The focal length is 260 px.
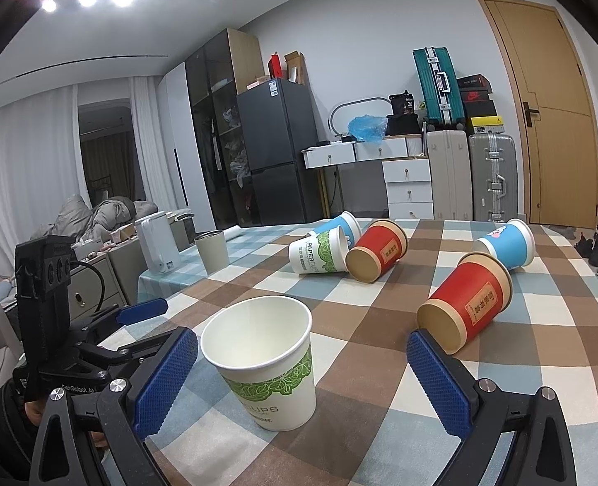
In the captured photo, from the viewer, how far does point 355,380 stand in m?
0.178

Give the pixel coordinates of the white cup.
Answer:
(263,358)

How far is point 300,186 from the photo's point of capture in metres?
2.149

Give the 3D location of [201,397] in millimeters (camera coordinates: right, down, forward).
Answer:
(-88, 136, 184)

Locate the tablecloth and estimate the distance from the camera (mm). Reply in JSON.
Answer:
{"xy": [372, 451], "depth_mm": 114}

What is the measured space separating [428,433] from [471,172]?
5.859ft

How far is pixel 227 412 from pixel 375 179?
7.490 feet

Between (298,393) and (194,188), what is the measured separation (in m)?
3.297

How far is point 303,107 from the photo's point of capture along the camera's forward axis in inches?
86.94

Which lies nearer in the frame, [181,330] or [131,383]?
[131,383]

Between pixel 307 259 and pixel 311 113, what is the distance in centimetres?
235.1

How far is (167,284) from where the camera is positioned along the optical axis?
0.770 m

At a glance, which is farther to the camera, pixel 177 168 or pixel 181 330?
pixel 177 168

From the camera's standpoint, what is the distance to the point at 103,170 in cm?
323.9

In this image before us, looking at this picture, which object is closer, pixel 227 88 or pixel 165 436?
pixel 165 436

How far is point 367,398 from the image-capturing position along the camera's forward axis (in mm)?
158

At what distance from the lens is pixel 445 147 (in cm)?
144.0

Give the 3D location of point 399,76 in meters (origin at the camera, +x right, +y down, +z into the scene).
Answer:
(0.893, -1.514, 1.800)

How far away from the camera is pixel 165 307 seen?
0.770ft
